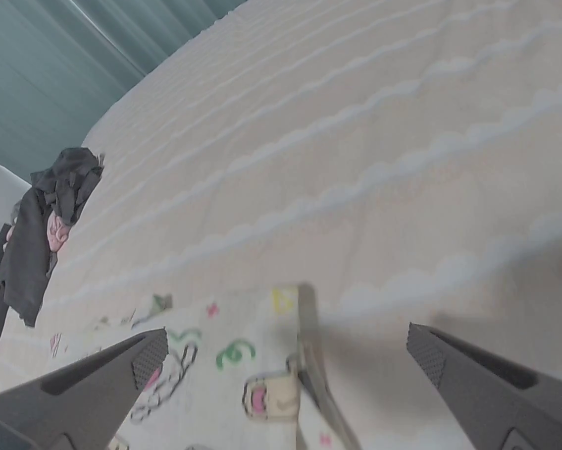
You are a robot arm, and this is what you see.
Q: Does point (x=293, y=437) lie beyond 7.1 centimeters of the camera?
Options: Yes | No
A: Yes
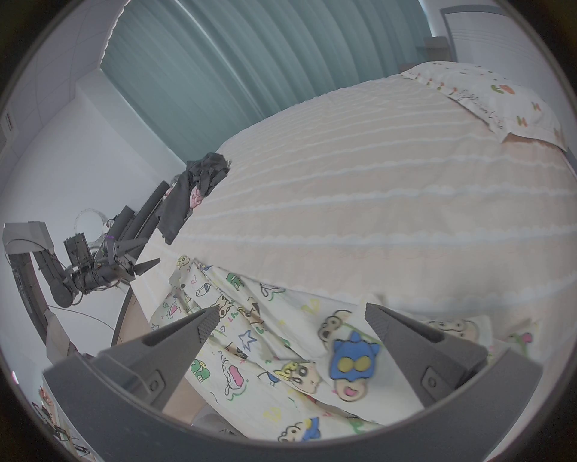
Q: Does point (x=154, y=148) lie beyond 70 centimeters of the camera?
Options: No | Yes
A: Yes
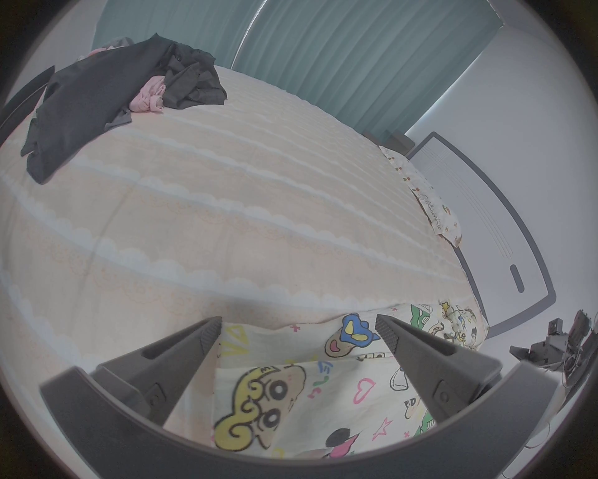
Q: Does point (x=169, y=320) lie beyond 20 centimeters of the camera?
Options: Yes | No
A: No
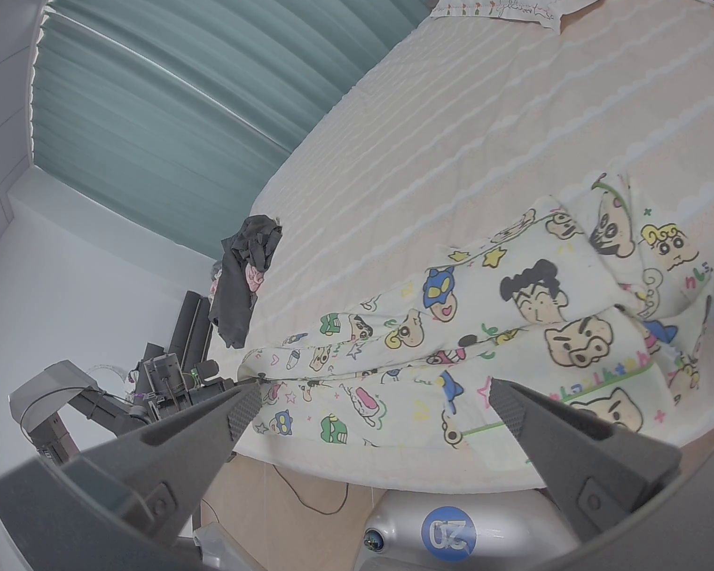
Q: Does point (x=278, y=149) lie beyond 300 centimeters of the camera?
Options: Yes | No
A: No
